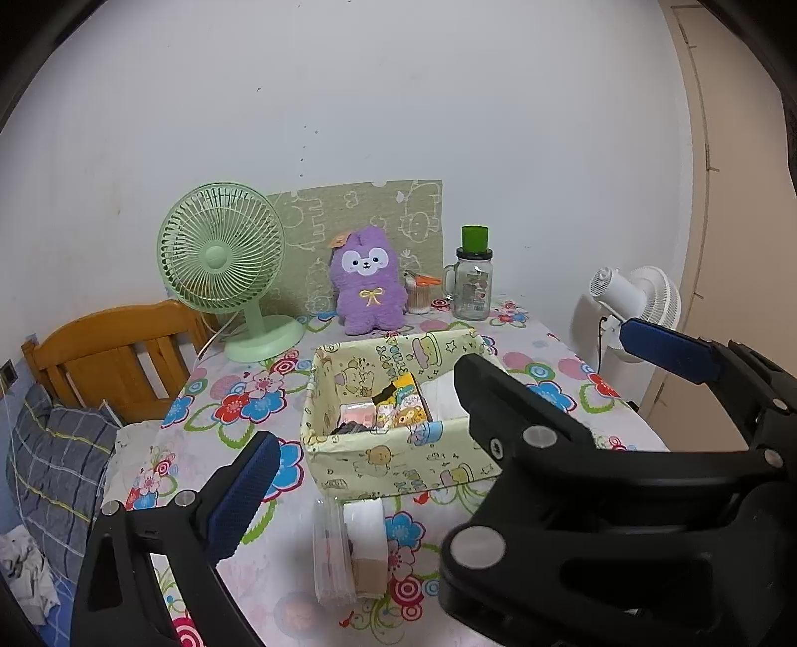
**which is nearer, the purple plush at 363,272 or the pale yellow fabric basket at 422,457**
The pale yellow fabric basket

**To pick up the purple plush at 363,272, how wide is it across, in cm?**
Approximately 12.2 centimeters

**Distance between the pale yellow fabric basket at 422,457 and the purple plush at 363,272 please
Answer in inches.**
Approximately 16.0 inches

